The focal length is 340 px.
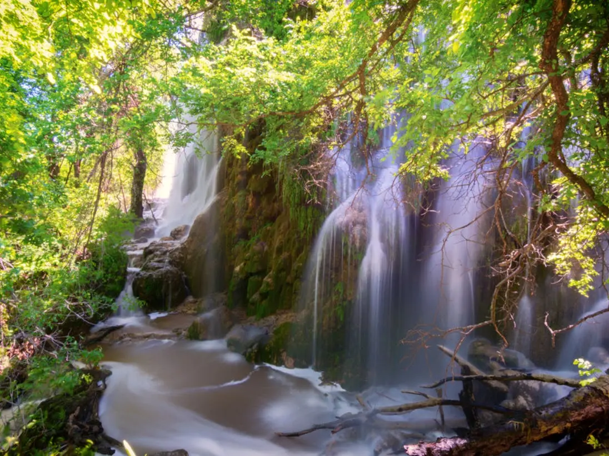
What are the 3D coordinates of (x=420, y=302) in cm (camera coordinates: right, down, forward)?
(282, 181, 817)

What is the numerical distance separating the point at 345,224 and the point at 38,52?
6.36m

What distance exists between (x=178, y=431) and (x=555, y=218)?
8.19 m

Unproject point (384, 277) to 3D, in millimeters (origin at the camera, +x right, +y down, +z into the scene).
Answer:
(1918, 1182, 8116)

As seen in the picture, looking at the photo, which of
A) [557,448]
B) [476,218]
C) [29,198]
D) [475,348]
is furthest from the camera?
[475,348]

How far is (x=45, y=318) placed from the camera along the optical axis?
16.1 ft

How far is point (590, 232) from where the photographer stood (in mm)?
3743

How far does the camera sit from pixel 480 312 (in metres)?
7.59

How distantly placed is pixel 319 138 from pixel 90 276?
6211 millimetres

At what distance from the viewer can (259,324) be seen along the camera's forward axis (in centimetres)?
937

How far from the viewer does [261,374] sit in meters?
7.92

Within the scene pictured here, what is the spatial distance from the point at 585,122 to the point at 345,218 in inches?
233

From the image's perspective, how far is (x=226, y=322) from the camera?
999 cm

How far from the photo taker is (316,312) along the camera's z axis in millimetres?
8437

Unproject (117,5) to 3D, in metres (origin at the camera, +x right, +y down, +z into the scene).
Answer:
(-1.66, -1.98, 3.01)

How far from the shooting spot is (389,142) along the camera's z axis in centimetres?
1012

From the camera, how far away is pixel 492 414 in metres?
5.23

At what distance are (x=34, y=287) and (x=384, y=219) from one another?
7050 mm

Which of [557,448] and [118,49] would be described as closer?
[557,448]

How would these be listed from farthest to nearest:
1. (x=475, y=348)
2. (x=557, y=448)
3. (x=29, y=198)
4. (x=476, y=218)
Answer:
(x=475, y=348)
(x=29, y=198)
(x=557, y=448)
(x=476, y=218)

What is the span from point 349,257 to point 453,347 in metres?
3.18

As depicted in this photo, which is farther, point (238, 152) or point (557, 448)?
point (238, 152)

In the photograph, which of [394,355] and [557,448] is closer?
[557,448]
